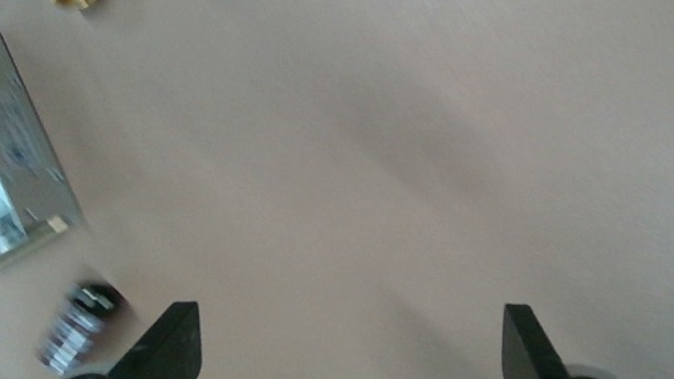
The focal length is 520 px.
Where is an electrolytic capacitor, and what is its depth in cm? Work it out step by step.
Position in the image: (80, 324)
Opposite edges: (60, 312), (97, 340)
Apparent span = sqrt((97 - 60)^2 + (340 - 312)^2) = 46 px
Actual span ≈ 2.6 cm
Distance = focal length * actual span / apparent span = 520 * 2.6 / 46 = 29.4 cm
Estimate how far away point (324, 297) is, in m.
0.268
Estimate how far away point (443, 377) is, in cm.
25.3
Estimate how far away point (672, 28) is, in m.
0.212
